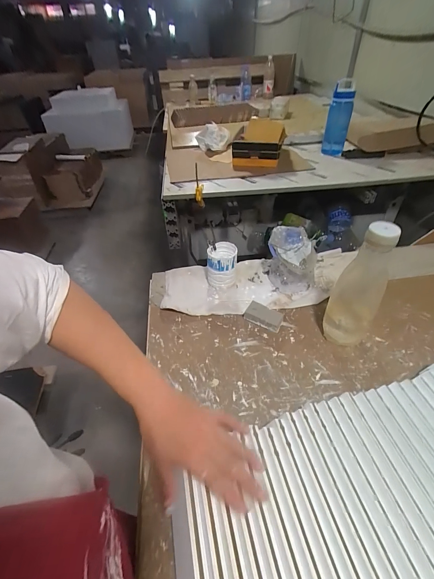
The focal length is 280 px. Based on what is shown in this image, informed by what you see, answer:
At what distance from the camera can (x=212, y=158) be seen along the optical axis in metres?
1.44

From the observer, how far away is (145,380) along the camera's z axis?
340 mm

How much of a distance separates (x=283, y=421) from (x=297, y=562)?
13.7 centimetres

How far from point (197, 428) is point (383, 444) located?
238 mm

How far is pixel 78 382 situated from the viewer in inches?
53.47

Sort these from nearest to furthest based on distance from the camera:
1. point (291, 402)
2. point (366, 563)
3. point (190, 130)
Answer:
1. point (366, 563)
2. point (291, 402)
3. point (190, 130)

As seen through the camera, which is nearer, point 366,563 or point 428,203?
point 366,563

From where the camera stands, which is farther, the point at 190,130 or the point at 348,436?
the point at 190,130

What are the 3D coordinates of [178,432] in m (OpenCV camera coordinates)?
(-0.044, 0.165, 0.319)

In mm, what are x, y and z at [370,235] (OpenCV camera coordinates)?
(209, -73, 379)

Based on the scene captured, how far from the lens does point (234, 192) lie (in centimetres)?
113.1

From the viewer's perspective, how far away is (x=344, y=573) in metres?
0.28

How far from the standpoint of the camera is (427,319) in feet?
1.80

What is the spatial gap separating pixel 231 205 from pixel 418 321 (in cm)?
84.7

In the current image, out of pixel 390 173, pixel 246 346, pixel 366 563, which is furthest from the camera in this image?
pixel 390 173

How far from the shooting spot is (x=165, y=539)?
0.32m

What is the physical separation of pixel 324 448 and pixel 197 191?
940 mm

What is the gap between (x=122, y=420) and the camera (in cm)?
134.8

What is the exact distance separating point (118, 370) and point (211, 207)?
135.2cm

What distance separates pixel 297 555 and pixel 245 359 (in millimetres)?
256

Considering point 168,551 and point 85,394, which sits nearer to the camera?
point 168,551

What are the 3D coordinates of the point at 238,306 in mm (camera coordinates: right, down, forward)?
(45, 35, 583)

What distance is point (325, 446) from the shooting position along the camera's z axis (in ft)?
1.17
